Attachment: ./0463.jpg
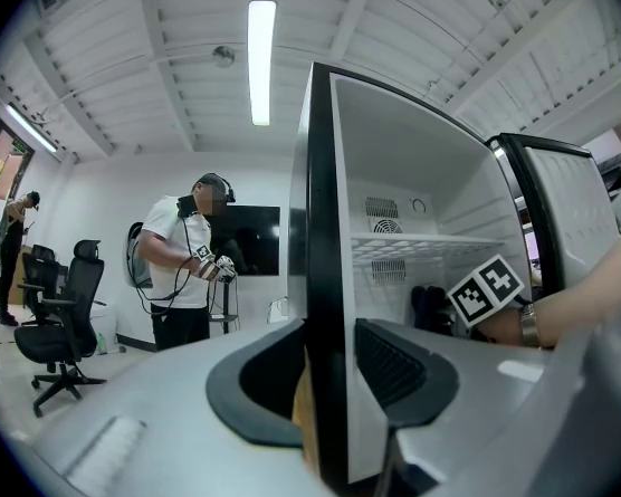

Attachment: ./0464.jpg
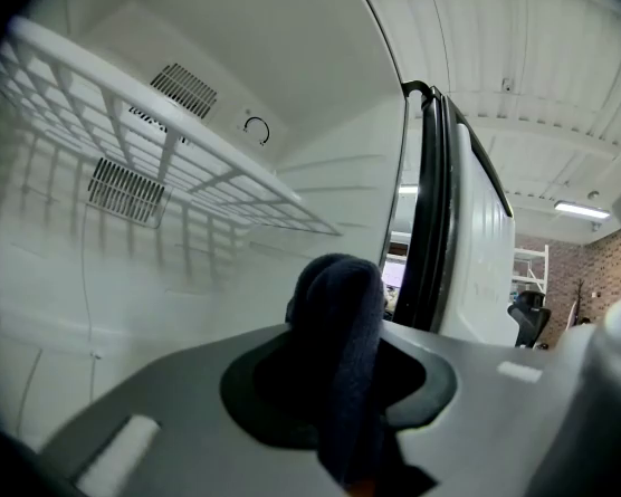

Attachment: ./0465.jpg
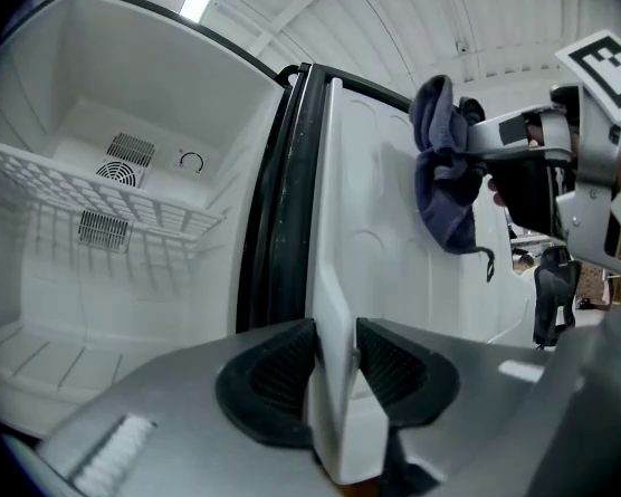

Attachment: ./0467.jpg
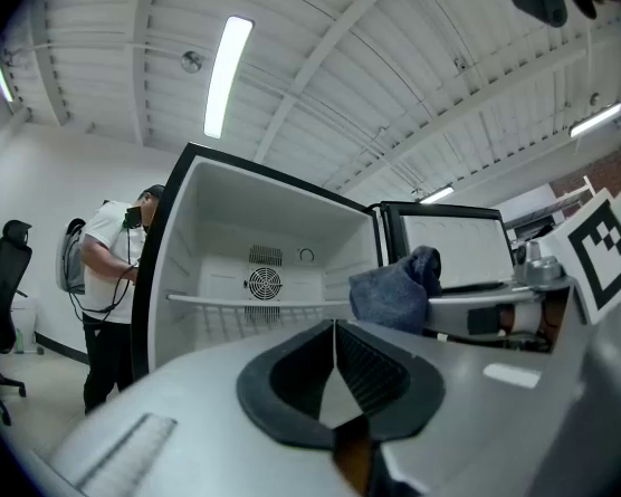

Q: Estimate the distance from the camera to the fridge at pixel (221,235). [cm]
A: approx. 40cm
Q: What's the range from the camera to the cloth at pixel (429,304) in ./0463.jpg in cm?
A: approx. 30cm
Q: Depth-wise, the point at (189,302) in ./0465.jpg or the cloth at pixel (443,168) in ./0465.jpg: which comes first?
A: the cloth at pixel (443,168) in ./0465.jpg
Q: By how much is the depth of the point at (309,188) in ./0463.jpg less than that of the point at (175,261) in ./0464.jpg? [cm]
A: 7cm
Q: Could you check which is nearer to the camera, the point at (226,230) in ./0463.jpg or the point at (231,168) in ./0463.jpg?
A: the point at (226,230) in ./0463.jpg
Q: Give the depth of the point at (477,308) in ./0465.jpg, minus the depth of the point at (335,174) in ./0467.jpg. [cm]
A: -237cm
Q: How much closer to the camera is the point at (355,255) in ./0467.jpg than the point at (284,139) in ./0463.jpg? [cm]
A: 173cm
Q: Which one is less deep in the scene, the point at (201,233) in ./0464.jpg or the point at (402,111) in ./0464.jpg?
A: the point at (402,111) in ./0464.jpg
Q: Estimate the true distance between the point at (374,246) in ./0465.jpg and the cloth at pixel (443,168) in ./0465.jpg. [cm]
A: approx. 9cm
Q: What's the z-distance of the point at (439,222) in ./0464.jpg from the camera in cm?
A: approx. 12cm
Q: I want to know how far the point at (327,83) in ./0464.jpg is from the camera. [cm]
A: approx. 16cm
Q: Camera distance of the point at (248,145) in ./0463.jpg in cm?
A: approx. 225cm
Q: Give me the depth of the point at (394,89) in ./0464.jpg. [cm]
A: approx. 14cm
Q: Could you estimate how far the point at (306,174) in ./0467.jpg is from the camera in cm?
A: approx. 257cm
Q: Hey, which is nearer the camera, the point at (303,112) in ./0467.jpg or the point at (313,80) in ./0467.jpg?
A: the point at (313,80) in ./0467.jpg
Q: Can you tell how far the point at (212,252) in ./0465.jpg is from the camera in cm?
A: approx. 19cm
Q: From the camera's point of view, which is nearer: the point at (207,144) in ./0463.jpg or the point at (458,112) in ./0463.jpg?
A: the point at (458,112) in ./0463.jpg
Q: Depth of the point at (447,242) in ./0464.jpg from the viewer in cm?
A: approx. 11cm
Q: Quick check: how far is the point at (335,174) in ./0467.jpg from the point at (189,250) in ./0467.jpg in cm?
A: approx. 261cm
